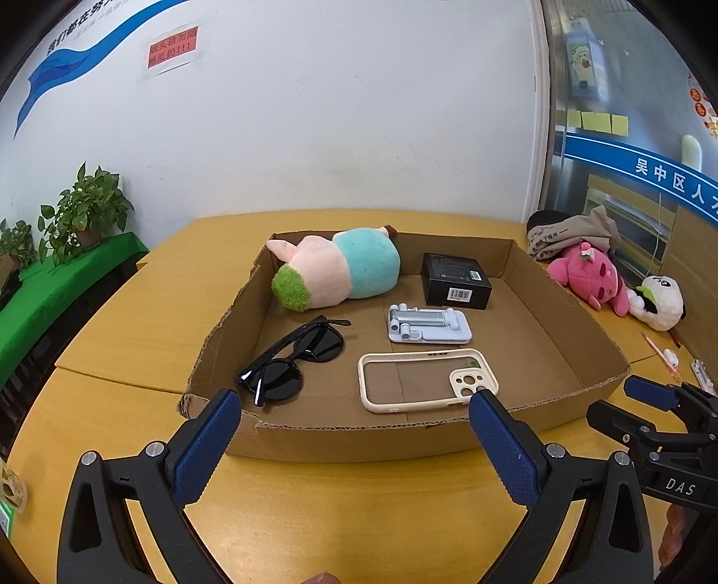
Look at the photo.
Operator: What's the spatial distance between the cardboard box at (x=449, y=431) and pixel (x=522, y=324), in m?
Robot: 0.291 metres
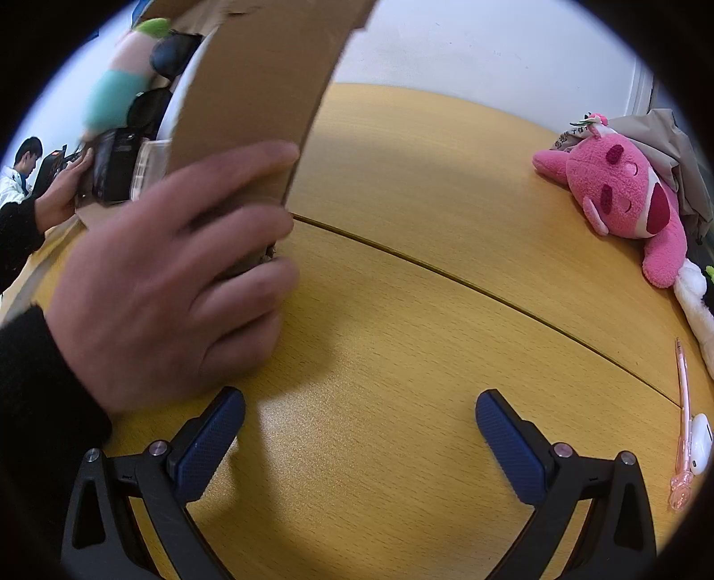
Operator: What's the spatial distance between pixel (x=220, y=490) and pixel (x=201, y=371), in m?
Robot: 0.052 metres
